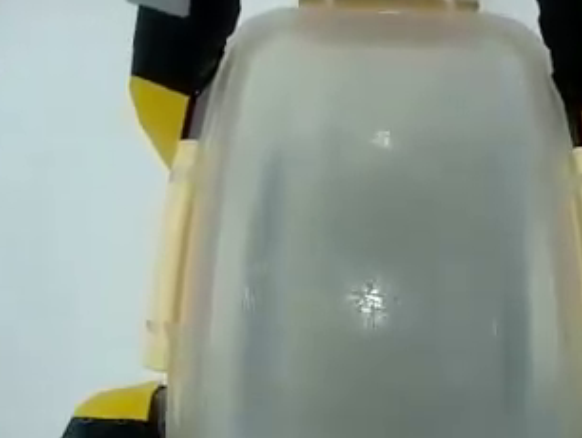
<question>Between the spot at pixel (94, 431) and the spot at pixel (122, 35), which is nearer the lens?</question>
<answer>Going with the spot at pixel (94, 431).</answer>
<question>What's the distance between the spot at pixel (94, 431) and the spot at pixel (560, 63)?</question>
<answer>Somewhere around 15.6 cm.</answer>
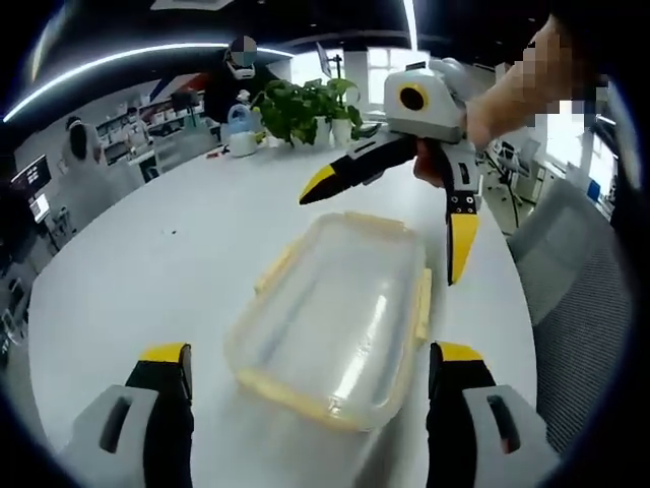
<question>Between the broad white table @ (152, 275) and the spot at pixel (182, 373), which is nearer the lens?</question>
<answer>Going with the spot at pixel (182, 373).</answer>
<question>What's the distance between the spot at pixel (212, 401) and the broad white table @ (152, 275)?</question>
<answer>Somewhere around 22.6 cm.</answer>
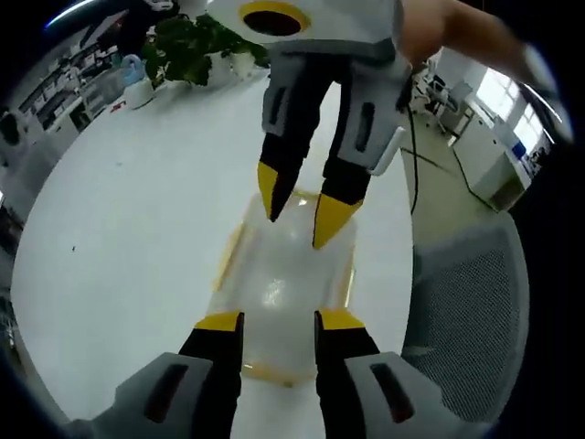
<question>Between the spot at pixel (215, 87) and the spot at pixel (274, 107), which is nearer the lens?</question>
<answer>Going with the spot at pixel (274, 107).</answer>
<question>What's the distance between the spot at pixel (407, 204) and the spot at pixel (274, 107)?</question>
<answer>Somewhere around 29.1 cm.</answer>
